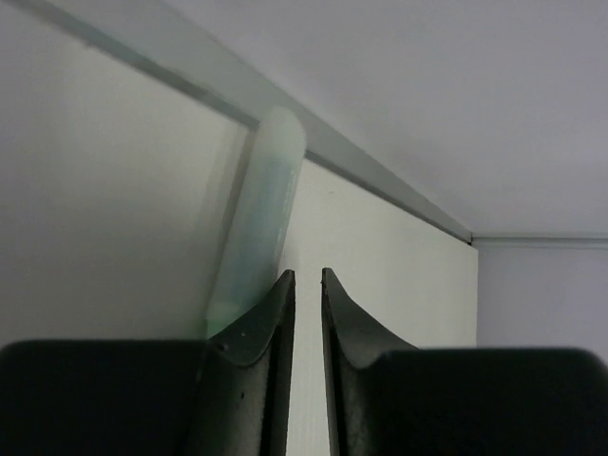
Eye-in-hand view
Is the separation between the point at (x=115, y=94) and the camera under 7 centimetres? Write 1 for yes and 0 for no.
0
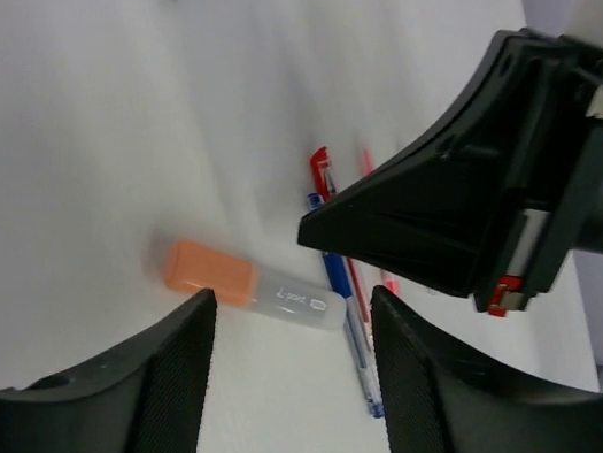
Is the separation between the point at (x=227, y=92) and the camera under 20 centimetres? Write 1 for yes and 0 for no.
0
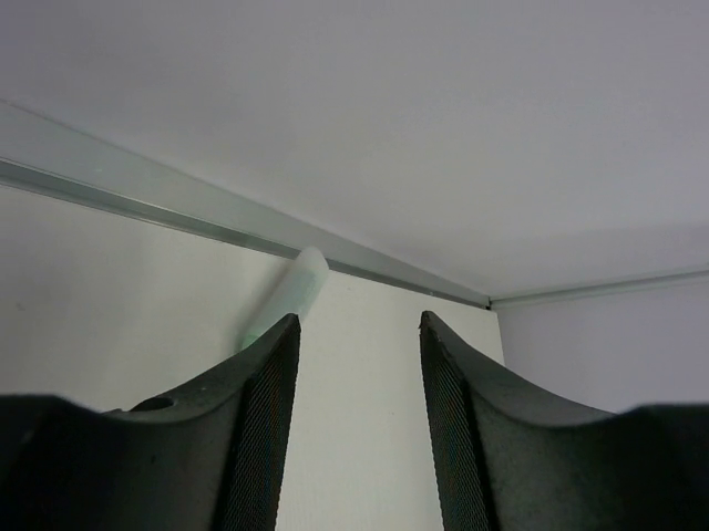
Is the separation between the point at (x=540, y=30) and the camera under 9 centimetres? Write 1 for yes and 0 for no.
0
